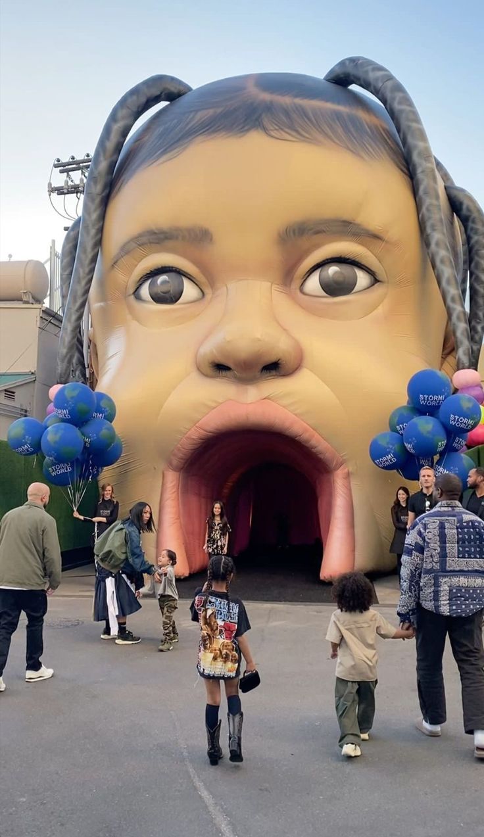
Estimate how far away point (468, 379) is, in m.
9.617
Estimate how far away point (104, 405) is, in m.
9.594
